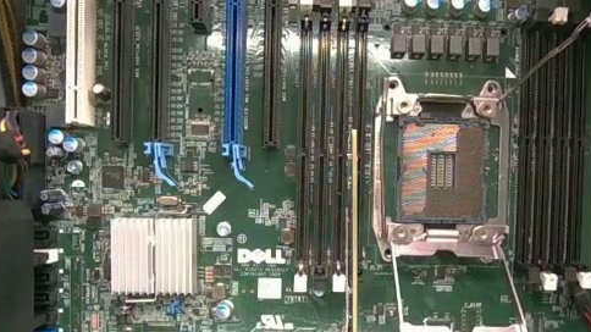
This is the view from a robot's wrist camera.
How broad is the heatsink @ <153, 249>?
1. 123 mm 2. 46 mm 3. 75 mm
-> 2. 46 mm
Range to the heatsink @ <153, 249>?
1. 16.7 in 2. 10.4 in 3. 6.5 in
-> 2. 10.4 in
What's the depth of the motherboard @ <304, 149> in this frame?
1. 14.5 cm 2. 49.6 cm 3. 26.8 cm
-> 3. 26.8 cm
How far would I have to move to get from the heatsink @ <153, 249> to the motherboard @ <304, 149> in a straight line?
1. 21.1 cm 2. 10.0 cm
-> 2. 10.0 cm
